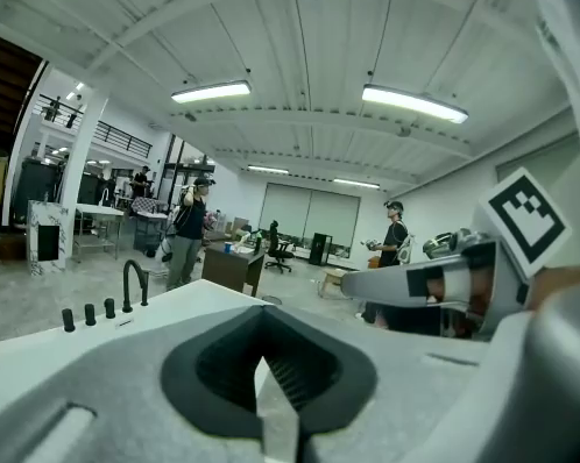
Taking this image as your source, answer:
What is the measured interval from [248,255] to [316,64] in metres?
2.185

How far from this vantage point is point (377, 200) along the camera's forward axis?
224.66 inches

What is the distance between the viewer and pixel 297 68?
1.515 meters

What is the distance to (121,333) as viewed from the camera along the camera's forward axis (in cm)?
52.9

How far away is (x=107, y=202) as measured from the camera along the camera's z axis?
195.6 centimetres

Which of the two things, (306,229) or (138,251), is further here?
(306,229)

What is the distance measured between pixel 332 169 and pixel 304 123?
1.963m

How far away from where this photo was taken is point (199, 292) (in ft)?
3.758

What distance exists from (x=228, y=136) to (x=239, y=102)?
1410 mm

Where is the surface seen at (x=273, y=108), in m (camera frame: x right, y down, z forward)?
(-0.213, -1.915, 2.364)

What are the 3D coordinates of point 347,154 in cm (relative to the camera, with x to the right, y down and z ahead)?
(129.1, -166.3, 359.6)

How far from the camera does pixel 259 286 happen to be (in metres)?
2.925

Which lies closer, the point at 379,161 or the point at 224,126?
the point at 224,126

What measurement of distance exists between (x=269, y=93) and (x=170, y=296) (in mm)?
2625

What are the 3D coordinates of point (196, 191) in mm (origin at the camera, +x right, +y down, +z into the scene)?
(-1119, -482, 1880)

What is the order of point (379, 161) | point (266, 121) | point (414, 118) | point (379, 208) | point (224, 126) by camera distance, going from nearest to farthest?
point (414, 118) → point (266, 121) → point (224, 126) → point (379, 161) → point (379, 208)

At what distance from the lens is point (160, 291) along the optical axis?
5.805 feet

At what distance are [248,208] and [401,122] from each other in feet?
16.996

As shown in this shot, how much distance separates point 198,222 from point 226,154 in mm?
3406

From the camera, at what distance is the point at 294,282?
3.592 meters

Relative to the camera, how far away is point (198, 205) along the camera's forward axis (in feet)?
6.291

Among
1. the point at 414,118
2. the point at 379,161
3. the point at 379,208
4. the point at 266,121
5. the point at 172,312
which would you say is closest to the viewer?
the point at 172,312

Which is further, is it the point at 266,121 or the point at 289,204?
the point at 289,204
